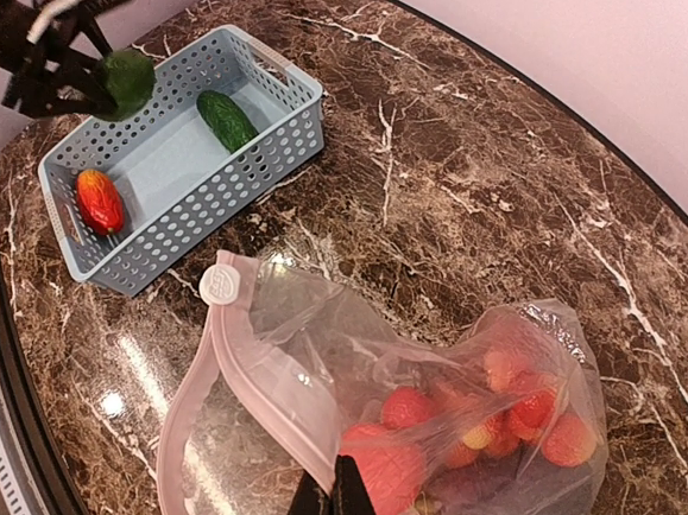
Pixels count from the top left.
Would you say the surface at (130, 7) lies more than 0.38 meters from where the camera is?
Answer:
Yep
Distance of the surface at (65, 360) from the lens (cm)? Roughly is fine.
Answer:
Depth: 37 centimeters.
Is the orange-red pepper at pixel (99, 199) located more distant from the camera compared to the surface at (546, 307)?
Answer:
Yep
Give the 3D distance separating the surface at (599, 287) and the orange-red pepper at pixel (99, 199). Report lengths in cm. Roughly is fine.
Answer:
Somewhere around 53 centimeters.
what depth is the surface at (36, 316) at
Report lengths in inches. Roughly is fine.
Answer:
Approximately 15 inches.
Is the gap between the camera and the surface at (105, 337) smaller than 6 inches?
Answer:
Nope
